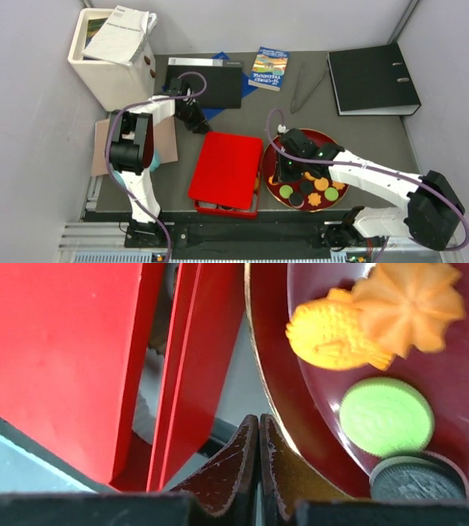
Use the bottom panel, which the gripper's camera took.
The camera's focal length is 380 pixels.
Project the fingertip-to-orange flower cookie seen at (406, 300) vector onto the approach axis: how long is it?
~3.2 cm

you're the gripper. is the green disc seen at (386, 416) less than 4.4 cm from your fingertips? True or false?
false

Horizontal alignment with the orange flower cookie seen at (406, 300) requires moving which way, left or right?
right

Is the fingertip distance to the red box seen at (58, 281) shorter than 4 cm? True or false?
false

